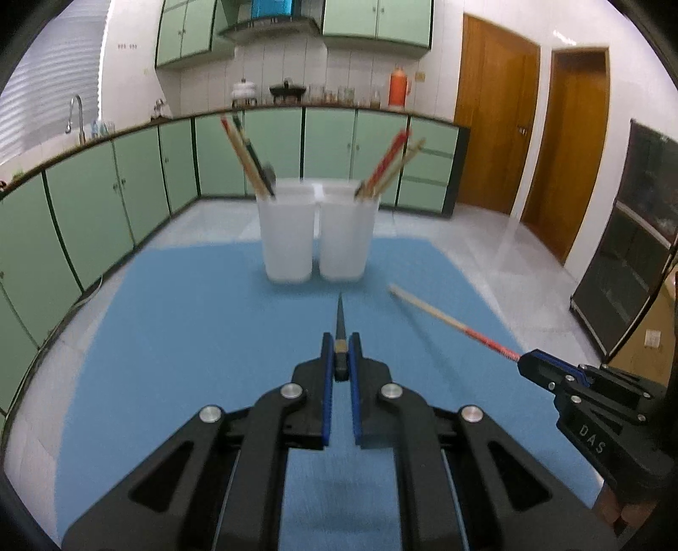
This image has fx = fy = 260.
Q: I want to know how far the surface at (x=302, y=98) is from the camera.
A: Depth: 175.5 centimetres.
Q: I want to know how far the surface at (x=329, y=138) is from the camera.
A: Depth: 168.0 centimetres.
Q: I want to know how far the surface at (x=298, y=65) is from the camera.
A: Depth: 173.7 centimetres.
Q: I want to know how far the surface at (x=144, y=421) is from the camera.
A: Depth: 16.8 centimetres.
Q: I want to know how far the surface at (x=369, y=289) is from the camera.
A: Depth: 35.8 centimetres.
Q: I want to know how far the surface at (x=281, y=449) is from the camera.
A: Depth: 5.8 centimetres.
